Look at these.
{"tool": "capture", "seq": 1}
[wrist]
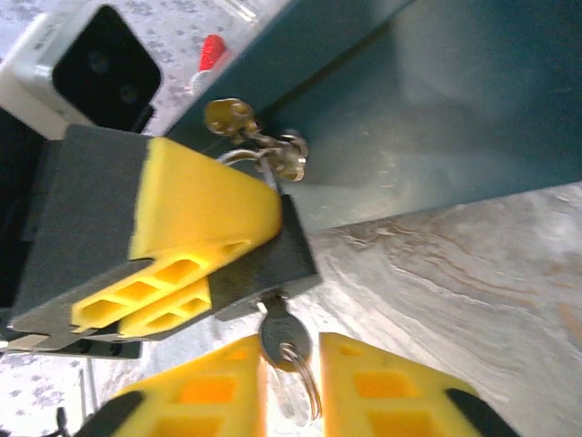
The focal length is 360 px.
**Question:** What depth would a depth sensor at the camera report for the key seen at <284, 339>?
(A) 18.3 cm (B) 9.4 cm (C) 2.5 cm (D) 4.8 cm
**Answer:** B

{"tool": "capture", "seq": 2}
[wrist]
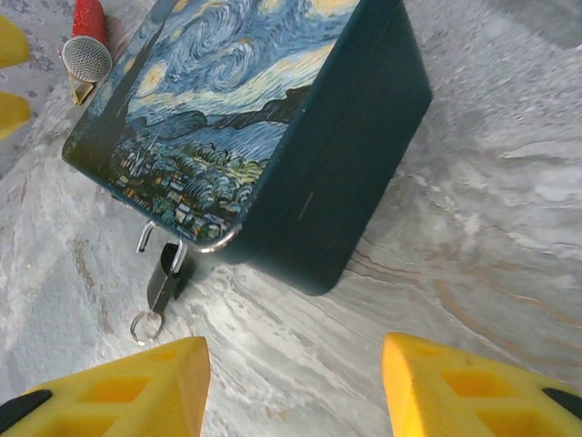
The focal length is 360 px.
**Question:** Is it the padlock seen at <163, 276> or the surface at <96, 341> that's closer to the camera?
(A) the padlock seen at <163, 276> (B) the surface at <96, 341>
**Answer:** A

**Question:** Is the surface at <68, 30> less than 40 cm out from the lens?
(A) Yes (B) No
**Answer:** B

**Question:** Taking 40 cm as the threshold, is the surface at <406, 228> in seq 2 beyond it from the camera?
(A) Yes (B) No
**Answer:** B

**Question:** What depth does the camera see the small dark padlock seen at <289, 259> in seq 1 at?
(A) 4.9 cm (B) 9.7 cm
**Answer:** B

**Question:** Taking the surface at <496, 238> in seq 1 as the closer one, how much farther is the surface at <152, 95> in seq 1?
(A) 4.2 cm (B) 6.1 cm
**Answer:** A

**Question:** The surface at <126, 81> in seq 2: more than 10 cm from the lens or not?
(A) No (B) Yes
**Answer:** B

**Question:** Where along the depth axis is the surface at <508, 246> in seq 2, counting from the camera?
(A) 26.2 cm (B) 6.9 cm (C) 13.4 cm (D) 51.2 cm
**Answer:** C

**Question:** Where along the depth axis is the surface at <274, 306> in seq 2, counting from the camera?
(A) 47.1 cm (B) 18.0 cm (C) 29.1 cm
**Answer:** B

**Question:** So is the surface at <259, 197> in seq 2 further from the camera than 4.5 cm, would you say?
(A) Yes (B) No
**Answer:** A

